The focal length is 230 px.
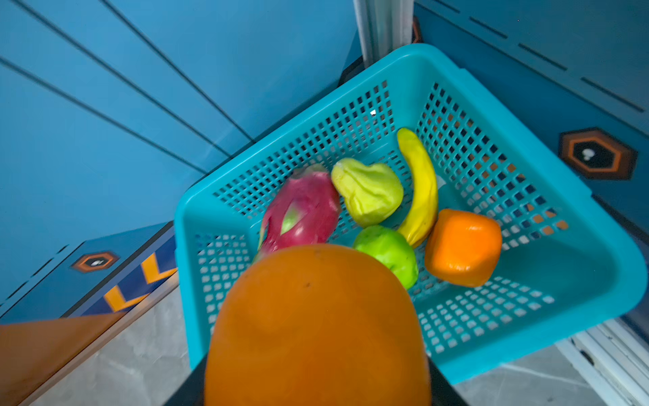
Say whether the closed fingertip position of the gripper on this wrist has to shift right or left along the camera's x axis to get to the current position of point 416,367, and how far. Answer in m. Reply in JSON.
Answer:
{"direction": "right", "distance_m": 0.026}

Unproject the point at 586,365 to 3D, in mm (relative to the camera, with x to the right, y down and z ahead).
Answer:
(250, 146, 210)

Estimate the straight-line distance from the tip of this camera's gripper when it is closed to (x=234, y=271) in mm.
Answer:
240

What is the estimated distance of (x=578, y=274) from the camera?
0.536 ft

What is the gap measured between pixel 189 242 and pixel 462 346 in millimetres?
286

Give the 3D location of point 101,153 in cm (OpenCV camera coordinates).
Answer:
(-20.5, -3.8, 21.7)

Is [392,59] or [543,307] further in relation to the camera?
[392,59]

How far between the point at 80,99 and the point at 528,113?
0.37 metres

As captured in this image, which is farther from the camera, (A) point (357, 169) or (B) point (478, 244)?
(A) point (357, 169)

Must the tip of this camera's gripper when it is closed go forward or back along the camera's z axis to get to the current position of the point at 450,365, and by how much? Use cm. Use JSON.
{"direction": "forward", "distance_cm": 6.3}

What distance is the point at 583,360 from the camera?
0.697ft

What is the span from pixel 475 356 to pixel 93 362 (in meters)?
0.58

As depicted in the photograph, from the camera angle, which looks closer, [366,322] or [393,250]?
[366,322]

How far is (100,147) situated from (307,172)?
0.20 metres

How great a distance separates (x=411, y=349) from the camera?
60 millimetres

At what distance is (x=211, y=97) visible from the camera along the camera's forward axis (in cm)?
23.3

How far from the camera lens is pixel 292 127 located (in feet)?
0.87

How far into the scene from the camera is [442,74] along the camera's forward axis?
22.5 centimetres

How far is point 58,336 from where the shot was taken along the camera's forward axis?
37.8 cm

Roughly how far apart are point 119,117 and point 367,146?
0.911 feet

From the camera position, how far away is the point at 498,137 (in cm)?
19.5

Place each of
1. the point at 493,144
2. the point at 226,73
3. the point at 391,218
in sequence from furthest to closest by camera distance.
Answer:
the point at 391,218 > the point at 226,73 > the point at 493,144

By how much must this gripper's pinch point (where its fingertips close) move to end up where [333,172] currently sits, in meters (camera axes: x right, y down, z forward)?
(0.020, -0.077, 0.163)

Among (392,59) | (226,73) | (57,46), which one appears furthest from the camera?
(392,59)

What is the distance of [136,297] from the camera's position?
1.369 feet

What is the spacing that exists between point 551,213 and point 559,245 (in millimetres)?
24

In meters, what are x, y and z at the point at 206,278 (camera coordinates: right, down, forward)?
(-0.132, 0.092, 0.271)
